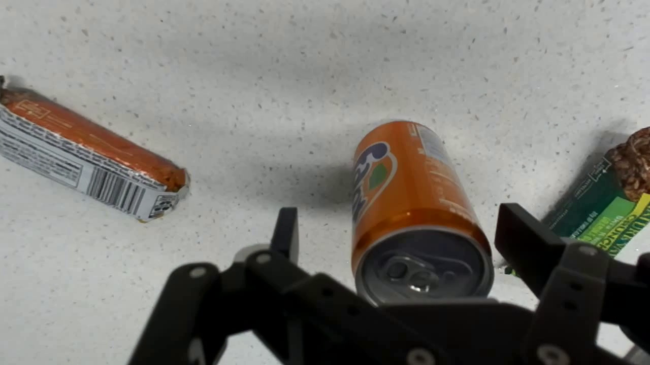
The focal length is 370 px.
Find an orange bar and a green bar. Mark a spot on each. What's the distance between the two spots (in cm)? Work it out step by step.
Orange bar: pixel (91, 157), depth ≈ 22.2 cm
Green bar: pixel (591, 213), depth ≈ 21.6 cm
Gap in the image plane ≈ 29.6 cm
Depth gap = 22.2 - 21.6 = 0.6 cm
Straight-line distance = √(gap in the image plane² + depth gap²) = √(29.6² + 0.6²) = 29.6 cm
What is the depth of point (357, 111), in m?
0.22
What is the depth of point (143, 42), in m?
0.21
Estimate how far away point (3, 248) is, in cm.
29.0
